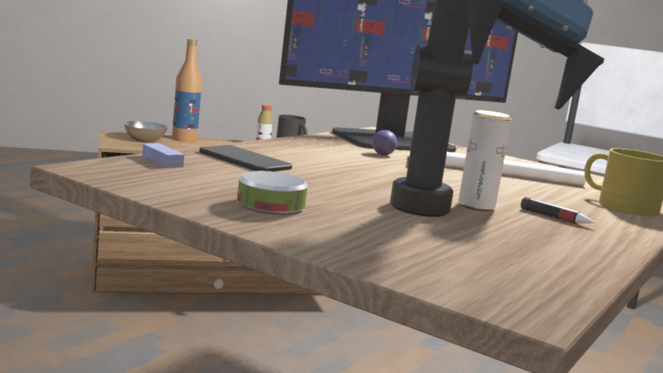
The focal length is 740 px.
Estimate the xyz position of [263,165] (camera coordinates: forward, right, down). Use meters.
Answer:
(1.106, -0.101, -0.032)

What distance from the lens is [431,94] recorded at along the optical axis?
943mm

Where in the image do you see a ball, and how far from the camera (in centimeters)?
(384, 142), 132.9 centimeters

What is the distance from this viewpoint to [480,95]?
1.568m

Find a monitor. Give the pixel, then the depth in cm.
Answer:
(379, 56), 145.1 cm

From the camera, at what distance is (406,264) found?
763 mm

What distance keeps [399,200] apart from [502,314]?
32.8cm

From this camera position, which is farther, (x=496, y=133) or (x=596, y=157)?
(x=596, y=157)

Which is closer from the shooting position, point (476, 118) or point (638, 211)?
point (476, 118)

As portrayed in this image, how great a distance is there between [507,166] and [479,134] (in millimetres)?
315

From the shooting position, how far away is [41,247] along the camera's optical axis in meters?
2.376

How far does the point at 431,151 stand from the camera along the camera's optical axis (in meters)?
0.957

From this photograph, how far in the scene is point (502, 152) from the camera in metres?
1.014

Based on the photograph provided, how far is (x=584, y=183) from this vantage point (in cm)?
129.1

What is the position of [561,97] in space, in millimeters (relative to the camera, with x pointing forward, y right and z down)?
(609, 190, -73)

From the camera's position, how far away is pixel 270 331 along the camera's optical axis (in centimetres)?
197.5

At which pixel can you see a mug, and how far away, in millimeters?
(630, 181), 1123 millimeters

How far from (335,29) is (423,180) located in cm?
53.3

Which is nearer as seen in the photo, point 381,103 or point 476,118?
point 476,118

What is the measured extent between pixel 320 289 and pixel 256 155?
475 mm

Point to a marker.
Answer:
[554,211]
